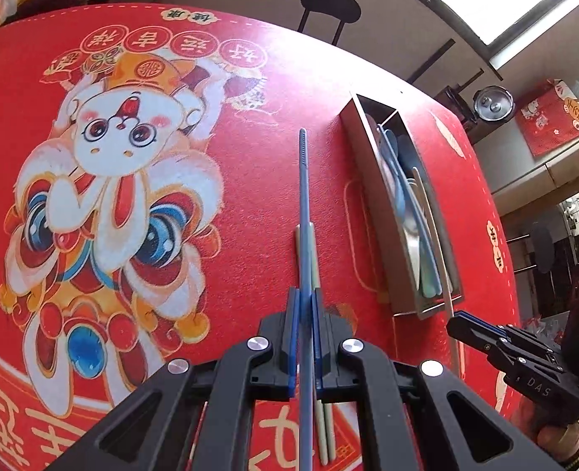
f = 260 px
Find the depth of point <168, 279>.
approx. 177 mm
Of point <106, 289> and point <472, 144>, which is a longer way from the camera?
point <472, 144>
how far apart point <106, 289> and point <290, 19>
approx. 1224 mm
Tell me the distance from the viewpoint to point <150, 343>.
approx. 155 mm
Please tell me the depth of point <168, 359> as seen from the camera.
approx. 157 mm
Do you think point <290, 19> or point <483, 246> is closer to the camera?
point <483, 246>
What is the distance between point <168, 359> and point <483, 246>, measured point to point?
approx. 509 mm
